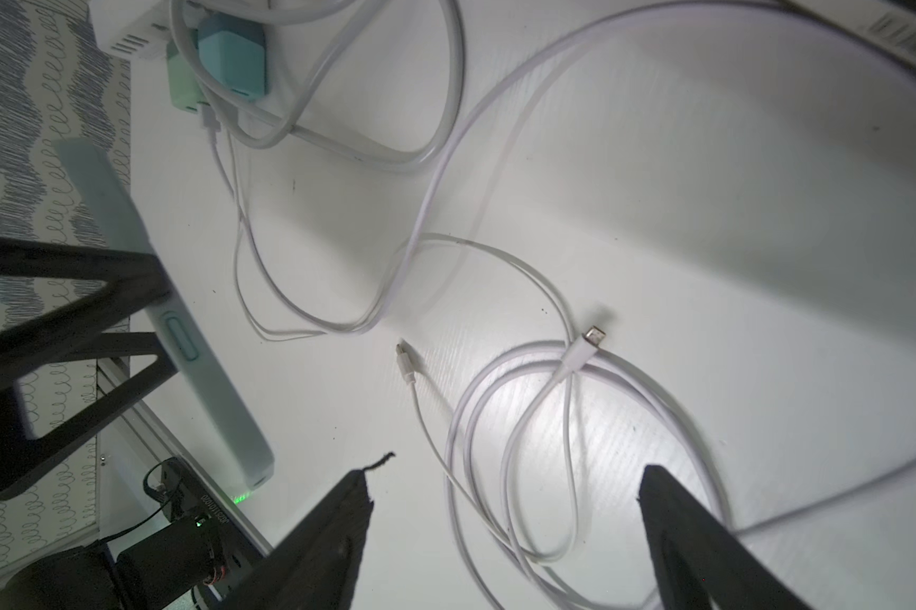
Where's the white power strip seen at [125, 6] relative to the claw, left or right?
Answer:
I'm going with left.
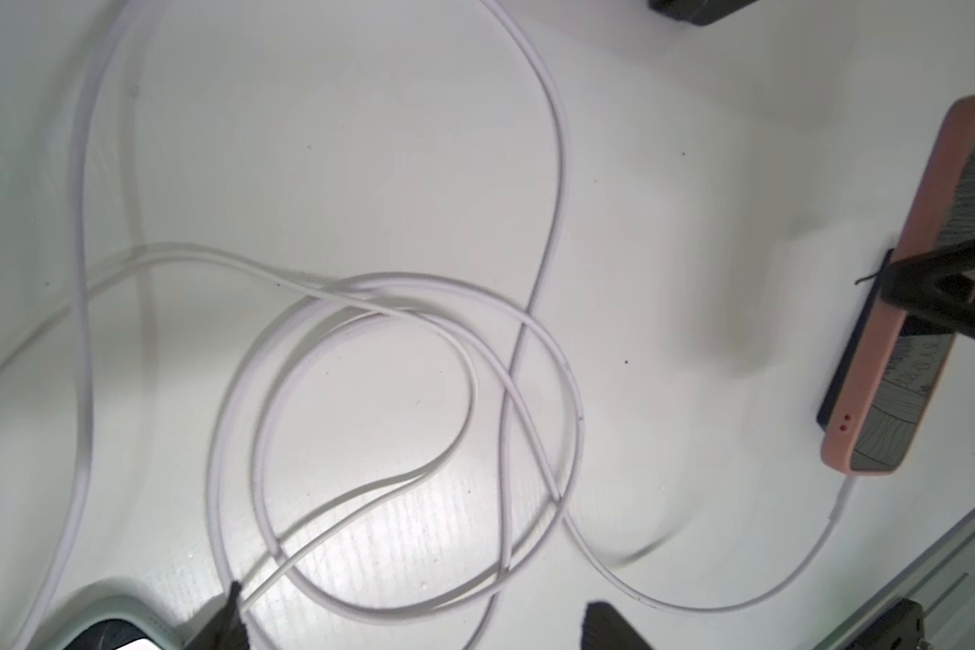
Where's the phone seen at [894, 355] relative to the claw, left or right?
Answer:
I'm going with right.
